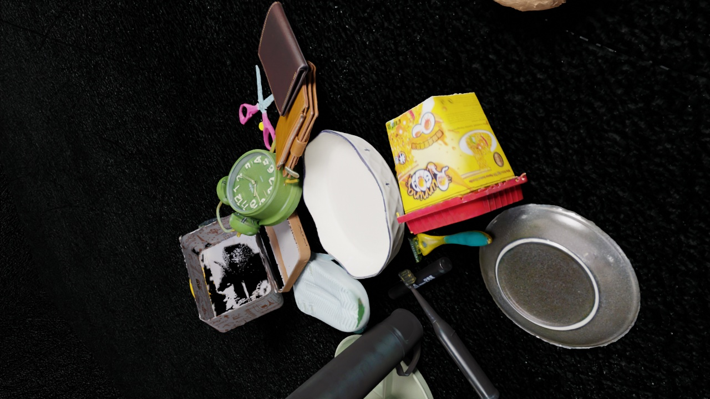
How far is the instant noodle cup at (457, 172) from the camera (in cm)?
53.6
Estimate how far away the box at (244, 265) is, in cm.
86.7
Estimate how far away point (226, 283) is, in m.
0.949
